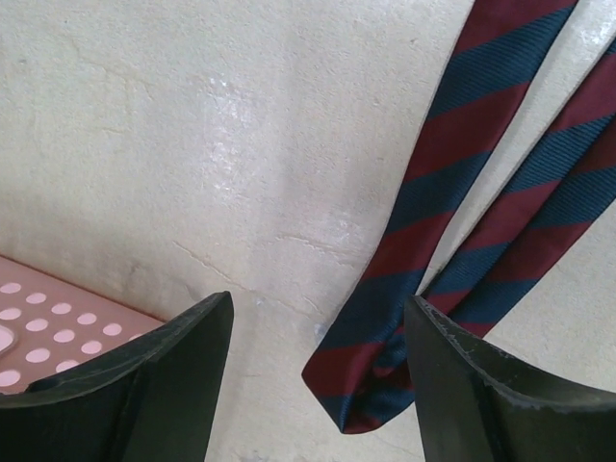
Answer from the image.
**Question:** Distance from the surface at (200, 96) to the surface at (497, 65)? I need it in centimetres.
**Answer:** approximately 12.5 cm

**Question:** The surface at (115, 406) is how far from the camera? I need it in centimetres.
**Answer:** approximately 7.1 cm

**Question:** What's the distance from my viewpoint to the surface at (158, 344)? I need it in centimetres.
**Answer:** approximately 9.7 cm

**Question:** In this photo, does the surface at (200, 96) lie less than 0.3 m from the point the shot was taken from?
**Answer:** yep

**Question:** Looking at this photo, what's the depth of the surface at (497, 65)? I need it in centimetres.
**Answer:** approximately 15.2 cm

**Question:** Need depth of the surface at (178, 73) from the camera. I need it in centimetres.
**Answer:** approximately 18.6 cm

